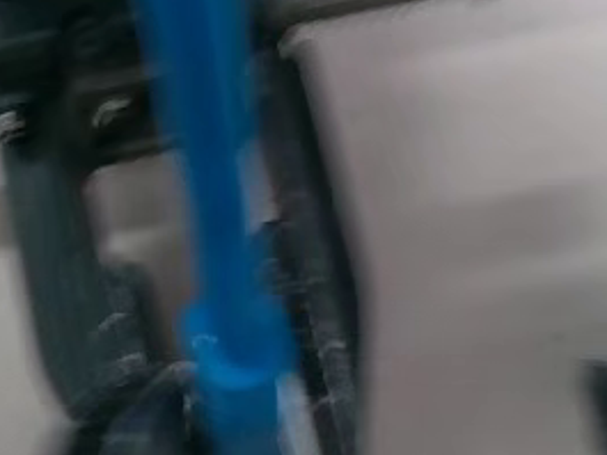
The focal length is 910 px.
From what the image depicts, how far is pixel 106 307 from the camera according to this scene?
4.49 inches

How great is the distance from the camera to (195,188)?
3.14 inches

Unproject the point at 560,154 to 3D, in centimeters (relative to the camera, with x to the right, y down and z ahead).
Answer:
(4.6, -1.3, 16.4)

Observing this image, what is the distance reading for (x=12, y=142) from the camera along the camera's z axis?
119 millimetres

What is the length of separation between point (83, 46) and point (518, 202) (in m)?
0.08

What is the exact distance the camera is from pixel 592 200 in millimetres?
160

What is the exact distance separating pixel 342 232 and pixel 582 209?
56mm

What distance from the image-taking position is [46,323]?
0.378 feet

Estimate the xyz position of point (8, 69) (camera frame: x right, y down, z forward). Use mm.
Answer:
(-36, -19, 112)

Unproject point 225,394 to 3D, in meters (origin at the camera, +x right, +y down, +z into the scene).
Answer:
(-0.008, 0.018, 0.095)

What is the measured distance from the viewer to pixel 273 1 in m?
0.13

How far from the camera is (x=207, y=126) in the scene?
0.07 m

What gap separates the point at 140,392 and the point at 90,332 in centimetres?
2.0

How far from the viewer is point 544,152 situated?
16.4 centimetres

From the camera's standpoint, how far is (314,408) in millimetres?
110
